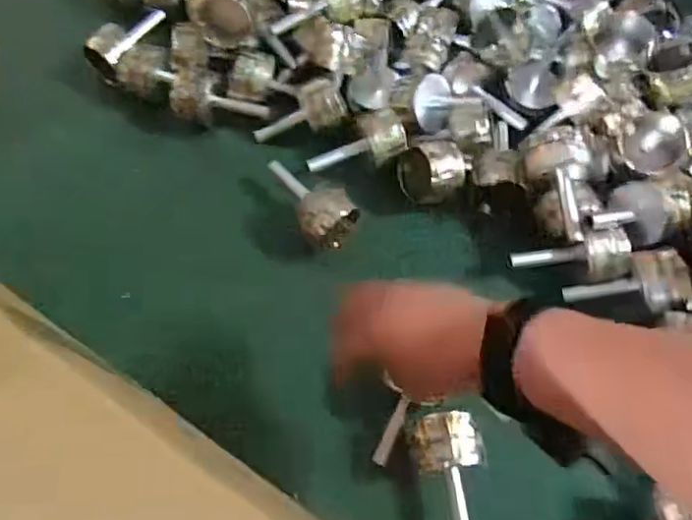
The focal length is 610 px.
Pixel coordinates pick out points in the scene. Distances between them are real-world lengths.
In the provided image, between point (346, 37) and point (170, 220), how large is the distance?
0.942ft

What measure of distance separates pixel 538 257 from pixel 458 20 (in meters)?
0.30

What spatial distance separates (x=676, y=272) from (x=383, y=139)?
0.983ft

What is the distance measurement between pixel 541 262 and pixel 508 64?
9.32 inches

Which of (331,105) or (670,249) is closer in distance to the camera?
(670,249)

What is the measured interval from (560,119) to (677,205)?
141mm

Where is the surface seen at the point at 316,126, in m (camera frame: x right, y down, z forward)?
(-0.033, -0.147, 0.654)

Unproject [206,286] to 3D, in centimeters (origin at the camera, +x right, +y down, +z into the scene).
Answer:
(-15.8, 2.9, 68.7)

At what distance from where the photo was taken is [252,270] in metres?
0.69

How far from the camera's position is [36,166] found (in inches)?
26.78

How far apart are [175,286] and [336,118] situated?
0.851 ft

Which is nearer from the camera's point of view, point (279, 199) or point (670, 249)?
point (670, 249)

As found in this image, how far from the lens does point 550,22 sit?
2.295 feet

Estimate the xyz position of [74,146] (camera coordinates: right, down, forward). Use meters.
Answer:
(-0.315, -0.132, 0.688)

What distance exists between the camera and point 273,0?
72.2 cm

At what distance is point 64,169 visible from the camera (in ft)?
2.25

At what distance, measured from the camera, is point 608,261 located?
1.889 feet

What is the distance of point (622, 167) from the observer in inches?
23.88

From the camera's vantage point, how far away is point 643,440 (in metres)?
0.29

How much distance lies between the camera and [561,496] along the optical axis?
21.27 inches

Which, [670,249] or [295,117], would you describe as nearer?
[670,249]
